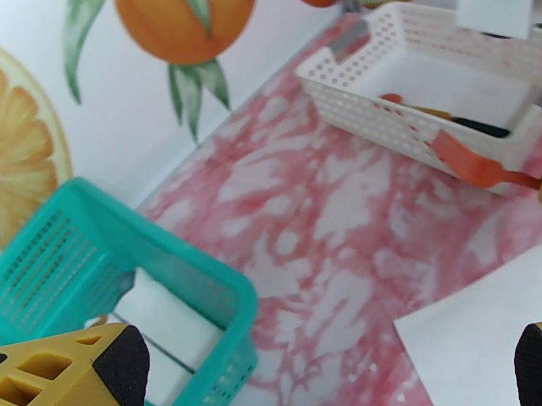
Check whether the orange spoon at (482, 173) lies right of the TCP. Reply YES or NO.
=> YES
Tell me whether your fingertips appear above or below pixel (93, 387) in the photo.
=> above
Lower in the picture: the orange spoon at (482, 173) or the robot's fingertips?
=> the robot's fingertips
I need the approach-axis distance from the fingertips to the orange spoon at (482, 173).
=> 0.147 metres
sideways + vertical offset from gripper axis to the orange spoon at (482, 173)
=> right by 0.104 metres, down by 0.045 metres
